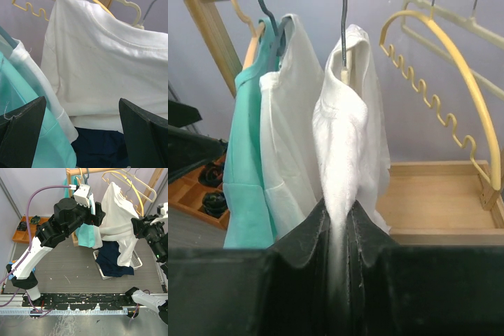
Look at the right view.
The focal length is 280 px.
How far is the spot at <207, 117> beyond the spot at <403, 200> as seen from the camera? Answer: Close to 24.2 centimeters.
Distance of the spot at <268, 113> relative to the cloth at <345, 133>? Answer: Close to 22.1 centimeters.
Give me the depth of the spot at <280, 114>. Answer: It's about 33.5 centimeters away.
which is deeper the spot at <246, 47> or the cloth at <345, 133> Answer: The spot at <246, 47> is deeper.
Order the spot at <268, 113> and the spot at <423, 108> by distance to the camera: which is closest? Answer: The spot at <268, 113> is closer to the camera.
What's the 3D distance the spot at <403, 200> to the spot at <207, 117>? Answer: 74.8 centimeters or so.
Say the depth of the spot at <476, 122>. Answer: It's 69.8 centimeters away.
